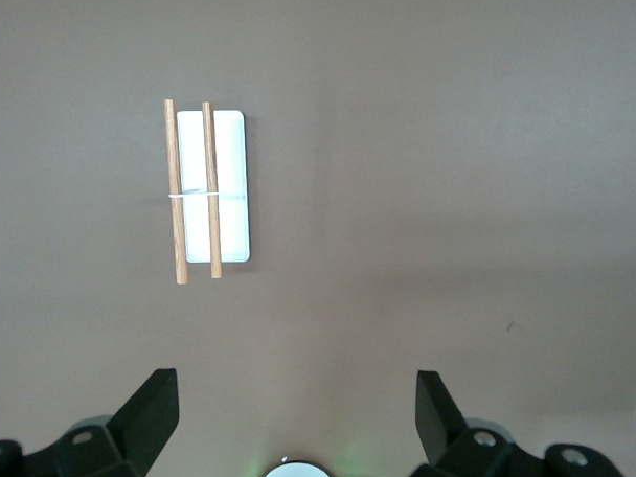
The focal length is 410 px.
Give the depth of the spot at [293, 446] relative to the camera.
Somewhere near 0.73m.
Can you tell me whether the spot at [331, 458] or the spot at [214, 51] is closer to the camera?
It looks like the spot at [214, 51] is nearer.
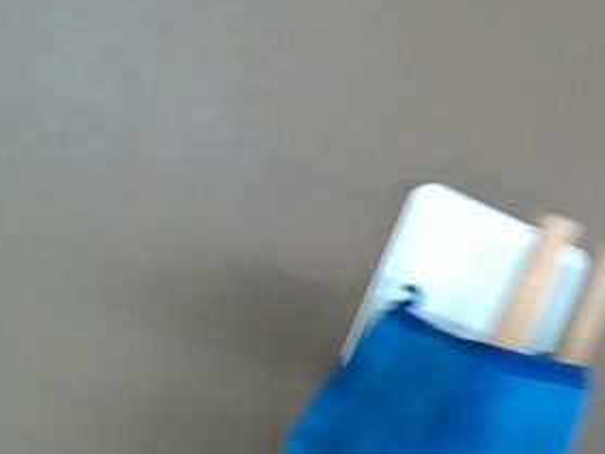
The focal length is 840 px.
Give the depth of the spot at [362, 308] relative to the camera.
Somewhere near 0.45m.
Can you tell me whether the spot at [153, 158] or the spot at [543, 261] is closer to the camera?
It looks like the spot at [543, 261] is nearer.
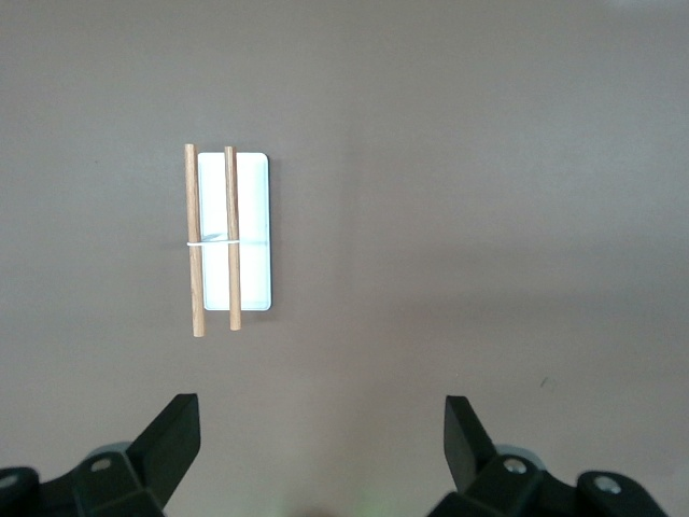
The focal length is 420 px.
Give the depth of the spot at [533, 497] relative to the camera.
Somewhere near 0.10m.
